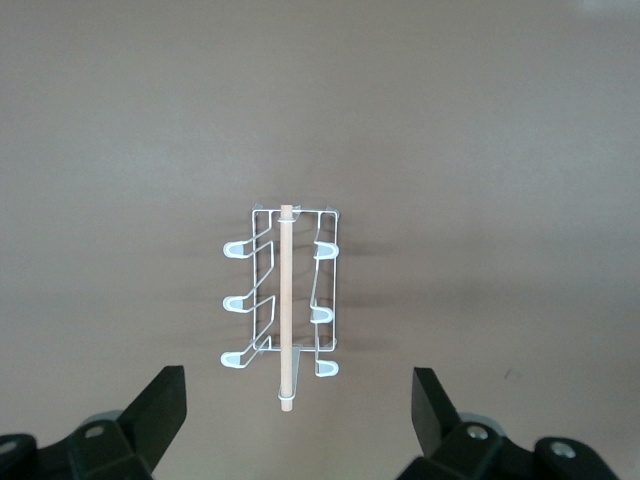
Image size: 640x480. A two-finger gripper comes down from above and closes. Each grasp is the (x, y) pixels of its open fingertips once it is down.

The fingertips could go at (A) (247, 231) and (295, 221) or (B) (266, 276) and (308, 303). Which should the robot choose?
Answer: B

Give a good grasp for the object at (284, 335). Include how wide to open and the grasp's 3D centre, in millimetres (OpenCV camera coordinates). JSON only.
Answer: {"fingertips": [[274, 306], [300, 306]], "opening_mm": 33, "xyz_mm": [-44, 78, 486]}

